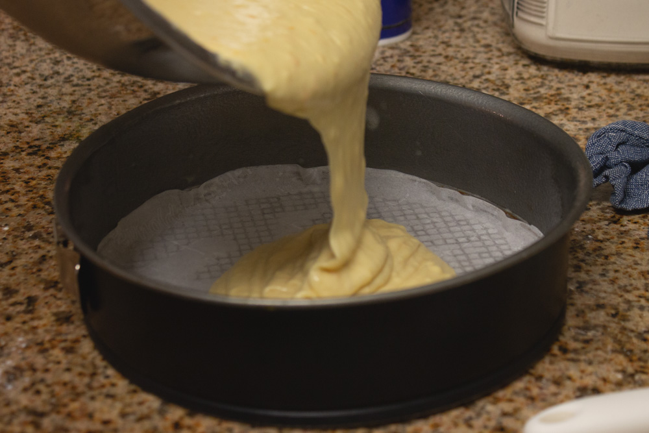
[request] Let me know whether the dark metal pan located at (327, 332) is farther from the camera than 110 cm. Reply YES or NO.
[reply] NO
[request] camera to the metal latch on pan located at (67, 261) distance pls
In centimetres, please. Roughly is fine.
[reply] 54 cm
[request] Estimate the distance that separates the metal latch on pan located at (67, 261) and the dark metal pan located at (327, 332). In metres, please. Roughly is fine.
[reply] 0.14 m
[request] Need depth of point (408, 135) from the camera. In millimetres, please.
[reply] 707 mm
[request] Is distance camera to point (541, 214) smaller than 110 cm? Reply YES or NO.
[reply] YES
